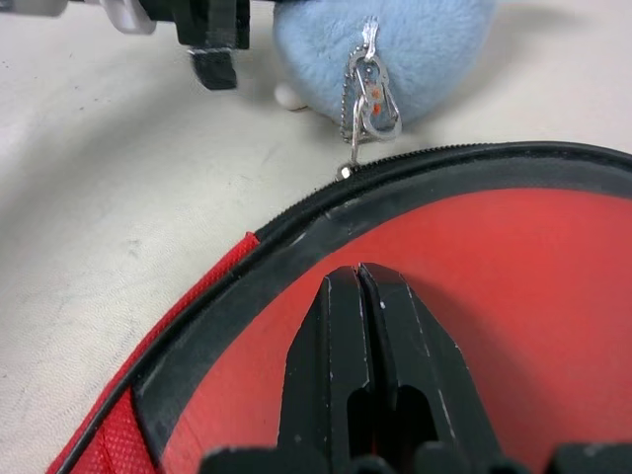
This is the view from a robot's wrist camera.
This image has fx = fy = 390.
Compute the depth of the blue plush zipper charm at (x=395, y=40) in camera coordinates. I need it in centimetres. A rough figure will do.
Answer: 12 centimetres.
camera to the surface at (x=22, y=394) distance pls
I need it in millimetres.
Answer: 123 millimetres.
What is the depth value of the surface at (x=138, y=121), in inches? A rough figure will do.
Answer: 8 inches.
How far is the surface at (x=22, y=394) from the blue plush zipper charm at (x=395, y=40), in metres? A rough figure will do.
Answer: 0.16 metres.
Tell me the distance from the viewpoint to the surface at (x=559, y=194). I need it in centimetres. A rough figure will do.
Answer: 12 centimetres.
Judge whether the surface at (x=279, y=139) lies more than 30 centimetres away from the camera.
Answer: No.
